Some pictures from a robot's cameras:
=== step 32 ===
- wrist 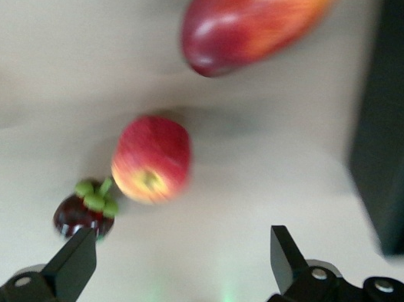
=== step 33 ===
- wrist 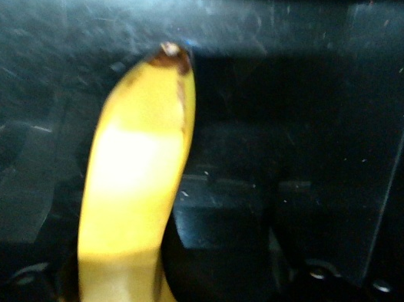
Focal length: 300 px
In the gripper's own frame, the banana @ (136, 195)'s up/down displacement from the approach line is 3.8 cm up.
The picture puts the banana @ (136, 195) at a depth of 11.5 cm.
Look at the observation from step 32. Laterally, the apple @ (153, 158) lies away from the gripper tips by 3.0 cm left.
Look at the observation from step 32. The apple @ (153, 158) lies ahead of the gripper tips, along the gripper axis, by 7.4 cm.
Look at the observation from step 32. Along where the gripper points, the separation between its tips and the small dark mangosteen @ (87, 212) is 13.8 cm.
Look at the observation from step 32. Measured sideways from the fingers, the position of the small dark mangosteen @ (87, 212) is 11.0 cm left.
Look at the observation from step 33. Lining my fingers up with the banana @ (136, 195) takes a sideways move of 1.5 cm left.
